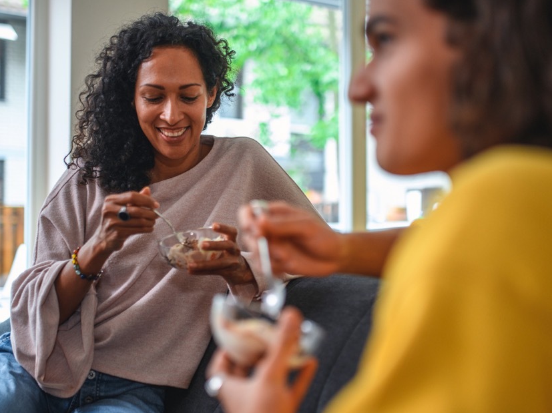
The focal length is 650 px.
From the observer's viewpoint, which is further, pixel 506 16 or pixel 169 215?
pixel 169 215

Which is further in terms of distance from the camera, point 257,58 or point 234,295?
point 257,58

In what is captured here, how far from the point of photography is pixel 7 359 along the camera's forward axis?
1.77 meters

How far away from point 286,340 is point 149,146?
4.71ft

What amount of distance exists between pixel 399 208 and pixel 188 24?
9.36 feet

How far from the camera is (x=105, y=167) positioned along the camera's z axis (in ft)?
6.23

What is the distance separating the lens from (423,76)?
71cm

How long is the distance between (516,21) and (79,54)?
99.8 inches

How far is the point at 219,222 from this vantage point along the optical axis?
179 centimetres

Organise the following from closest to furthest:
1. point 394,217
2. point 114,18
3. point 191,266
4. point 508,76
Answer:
1. point 508,76
2. point 191,266
3. point 114,18
4. point 394,217

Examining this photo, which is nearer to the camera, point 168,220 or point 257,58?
point 168,220

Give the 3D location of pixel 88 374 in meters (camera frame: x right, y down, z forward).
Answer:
(-0.48, 0.43, 1.66)

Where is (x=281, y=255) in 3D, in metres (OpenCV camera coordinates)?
(0.01, 0.08, 1.09)

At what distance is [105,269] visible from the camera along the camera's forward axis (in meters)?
1.83

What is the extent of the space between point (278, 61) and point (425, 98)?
14.9ft

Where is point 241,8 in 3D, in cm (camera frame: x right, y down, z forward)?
(-24, -136, 453)

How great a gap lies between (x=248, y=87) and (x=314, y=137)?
65 centimetres

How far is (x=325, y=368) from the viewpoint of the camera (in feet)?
4.62

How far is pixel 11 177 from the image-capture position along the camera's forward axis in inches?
130

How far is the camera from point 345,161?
428 centimetres

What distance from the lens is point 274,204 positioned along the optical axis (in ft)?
3.66

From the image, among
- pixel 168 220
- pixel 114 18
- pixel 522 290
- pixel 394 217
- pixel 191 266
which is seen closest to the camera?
pixel 522 290

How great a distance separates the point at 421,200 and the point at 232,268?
10.1ft
